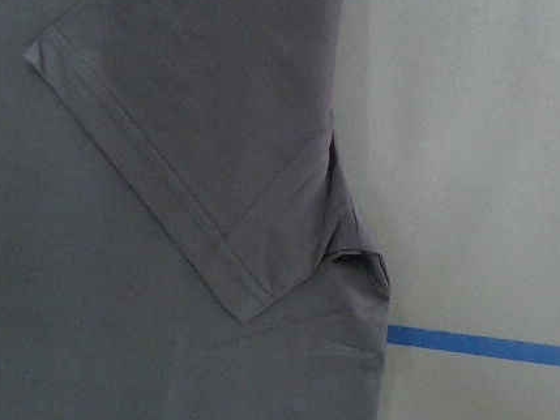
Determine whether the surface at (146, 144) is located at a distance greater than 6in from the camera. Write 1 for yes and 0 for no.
1
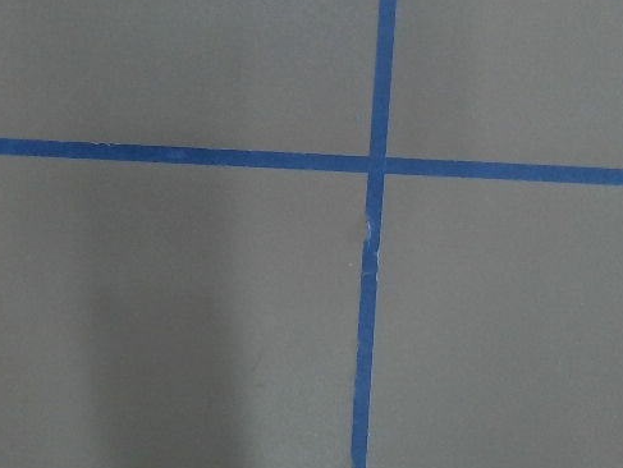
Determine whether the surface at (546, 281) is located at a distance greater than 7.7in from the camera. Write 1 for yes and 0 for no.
1
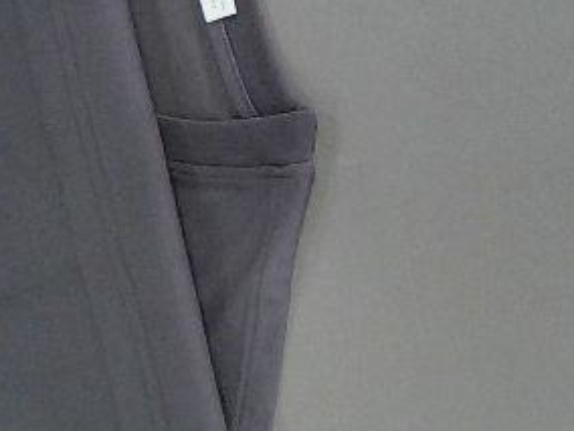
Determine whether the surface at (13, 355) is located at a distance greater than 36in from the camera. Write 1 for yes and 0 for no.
0
